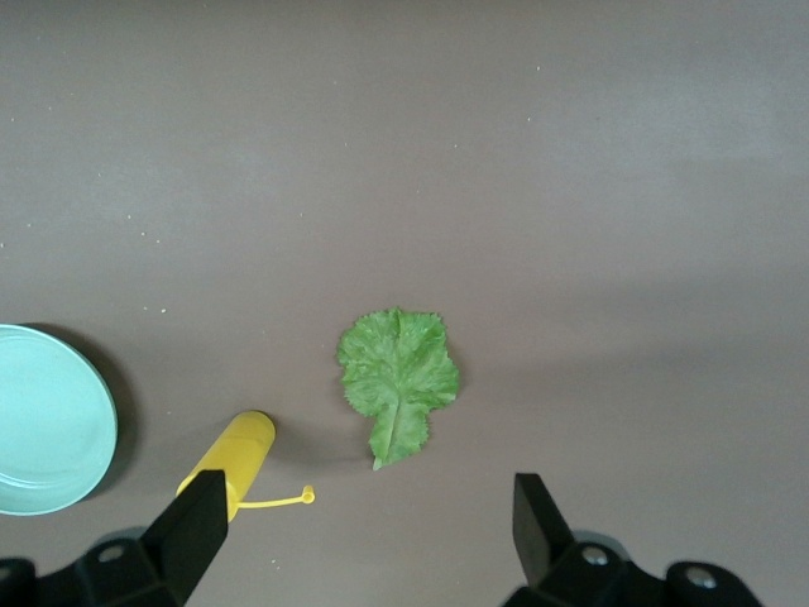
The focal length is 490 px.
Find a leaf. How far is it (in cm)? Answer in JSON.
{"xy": [400, 373], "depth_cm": 49.2}
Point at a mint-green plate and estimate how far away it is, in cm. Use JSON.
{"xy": [57, 410], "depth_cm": 49.5}
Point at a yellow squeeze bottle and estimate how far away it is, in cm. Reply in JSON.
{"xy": [240, 449], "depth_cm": 42.8}
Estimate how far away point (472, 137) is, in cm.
46.2
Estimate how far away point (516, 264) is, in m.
0.483
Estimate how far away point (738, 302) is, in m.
0.493
